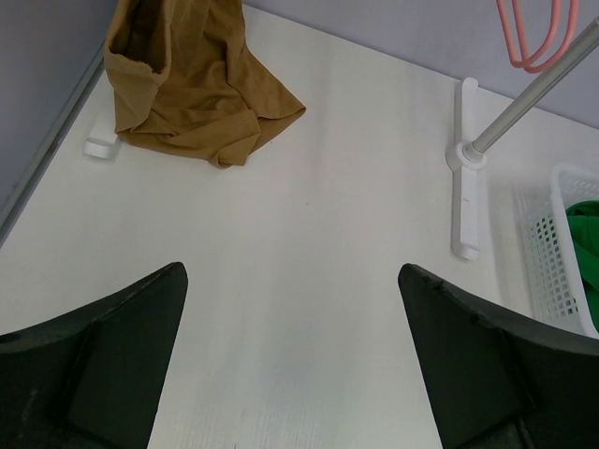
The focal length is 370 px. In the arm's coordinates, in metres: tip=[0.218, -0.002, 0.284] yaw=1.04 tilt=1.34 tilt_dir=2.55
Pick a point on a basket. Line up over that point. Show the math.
Basket: at (560, 306)
Where the gripper would land: (233, 357)
Error right in the picture ≈ 0.389 m
Error up in the picture ≈ 0.065 m
Picture right, in the arm's axes = (cos(yaw), sin(yaw)) = (cos(1.04), sin(1.04)) = (0.506, 0.862)
Picture up, in the arm's axes = (-sin(yaw), cos(yaw)) = (-0.862, 0.506)
Move = error right · picture right + error up · picture up = 0.389 · (0.506, 0.862) + 0.065 · (-0.862, 0.506) = (0.141, 0.368) m
Goal = tip + move = (0.218, -0.002) + (0.141, 0.368) = (0.359, 0.366) m
Length of the move = √(0.141² + 0.368²) = 0.394 m
Lined up before moving (within 0.02 m)? 0.394 ≥ 0.02, so no
